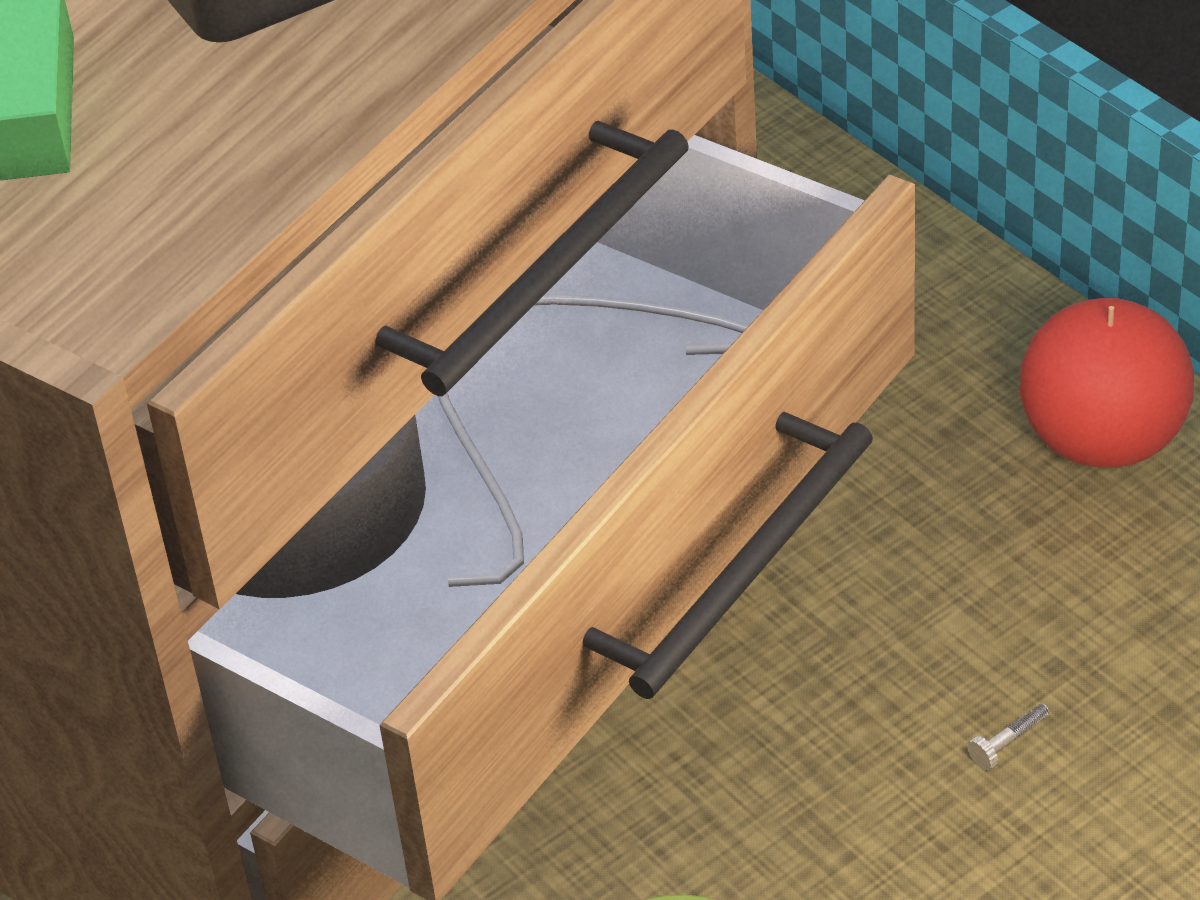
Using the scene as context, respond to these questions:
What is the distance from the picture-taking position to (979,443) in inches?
56.44

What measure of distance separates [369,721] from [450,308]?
15.4 centimetres

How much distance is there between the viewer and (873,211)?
1.214m

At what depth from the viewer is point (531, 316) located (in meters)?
1.323

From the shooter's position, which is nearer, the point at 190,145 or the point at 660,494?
the point at 190,145

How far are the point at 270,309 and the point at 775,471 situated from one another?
0.264m

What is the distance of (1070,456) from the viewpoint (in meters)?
1.395

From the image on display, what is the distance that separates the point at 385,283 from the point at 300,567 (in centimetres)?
17.3

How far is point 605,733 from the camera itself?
1.327m

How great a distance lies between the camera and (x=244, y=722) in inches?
43.77

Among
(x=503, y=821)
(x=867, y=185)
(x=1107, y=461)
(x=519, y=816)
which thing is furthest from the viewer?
(x=867, y=185)

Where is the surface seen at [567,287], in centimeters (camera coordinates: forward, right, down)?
(133.4, -1.4, -7.0)

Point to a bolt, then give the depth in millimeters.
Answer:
(990, 747), 1290 millimeters

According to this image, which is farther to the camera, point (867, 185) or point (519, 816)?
point (867, 185)

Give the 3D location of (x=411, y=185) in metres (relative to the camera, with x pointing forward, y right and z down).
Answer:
(1.070, -0.065, -0.091)

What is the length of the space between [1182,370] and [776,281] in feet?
0.676

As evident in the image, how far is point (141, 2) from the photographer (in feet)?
3.697

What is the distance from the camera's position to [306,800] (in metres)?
1.122
